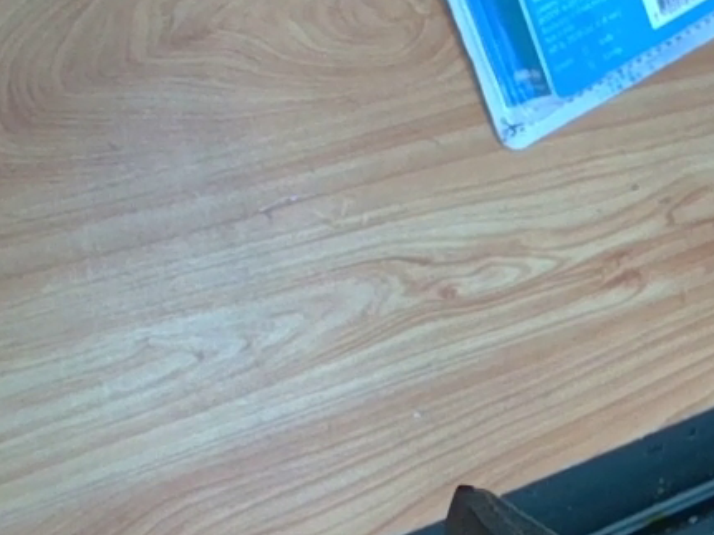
> how far apart the surface at (x=549, y=487) and the surface at (x=63, y=168)
I need it in cm.
20.7 centimetres
> Depth check: which is nearer the camera, the surface at (x=63, y=168) or the surface at (x=549, y=487)?
The surface at (x=63, y=168)
> Distance between the surface at (x=406, y=454) and the surface at (x=342, y=390) please
I need it in cm.
3.3 centimetres
> Is the camera closer to the surface at (x=151, y=221) than to the surface at (x=613, y=222)?
Yes
> Please report the distance between the lens and the surface at (x=342, y=390). I need it in cm.
34.4 centimetres
> How far away from the viewer does the surface at (x=406, y=454) sit? I need it in cm.
35.6 centimetres
